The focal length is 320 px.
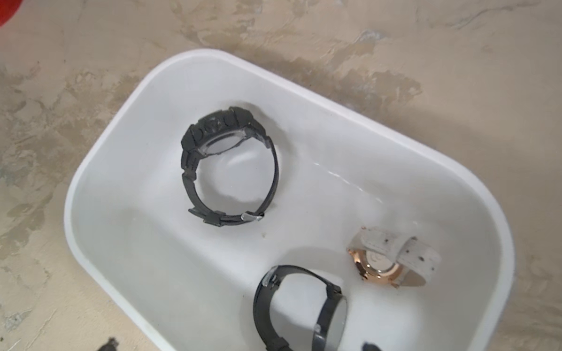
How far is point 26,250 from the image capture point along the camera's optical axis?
26.7 centimetres

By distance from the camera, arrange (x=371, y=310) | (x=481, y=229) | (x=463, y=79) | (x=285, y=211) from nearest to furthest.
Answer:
(x=481, y=229), (x=371, y=310), (x=285, y=211), (x=463, y=79)

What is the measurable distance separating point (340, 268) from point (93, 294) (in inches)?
8.02

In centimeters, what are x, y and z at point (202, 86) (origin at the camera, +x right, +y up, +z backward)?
(-6.4, 6.7, -25.2)

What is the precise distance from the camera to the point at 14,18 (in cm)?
38.3

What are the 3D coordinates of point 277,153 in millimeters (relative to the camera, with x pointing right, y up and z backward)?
(-4, 17, -266)

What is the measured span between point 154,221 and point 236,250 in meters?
0.078

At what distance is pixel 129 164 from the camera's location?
0.822 feet

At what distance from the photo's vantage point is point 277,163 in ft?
0.814

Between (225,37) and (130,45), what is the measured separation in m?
0.110

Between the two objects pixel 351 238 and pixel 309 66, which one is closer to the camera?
pixel 351 238

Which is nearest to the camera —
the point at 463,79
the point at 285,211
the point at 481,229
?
the point at 481,229

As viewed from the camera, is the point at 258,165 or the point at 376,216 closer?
the point at 376,216

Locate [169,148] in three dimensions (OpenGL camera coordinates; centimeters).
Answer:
(-10.2, 2.2, -27.9)

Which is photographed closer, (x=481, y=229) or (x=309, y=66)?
(x=481, y=229)

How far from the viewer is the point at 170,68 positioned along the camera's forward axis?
9.18 inches

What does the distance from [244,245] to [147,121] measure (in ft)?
0.404

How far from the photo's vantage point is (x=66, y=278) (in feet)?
0.831

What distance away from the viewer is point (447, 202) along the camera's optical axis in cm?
19.5

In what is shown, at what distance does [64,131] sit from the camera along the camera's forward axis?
30.8 centimetres

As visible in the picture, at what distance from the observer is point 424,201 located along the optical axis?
212 mm

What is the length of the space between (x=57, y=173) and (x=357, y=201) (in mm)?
284

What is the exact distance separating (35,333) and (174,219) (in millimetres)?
151
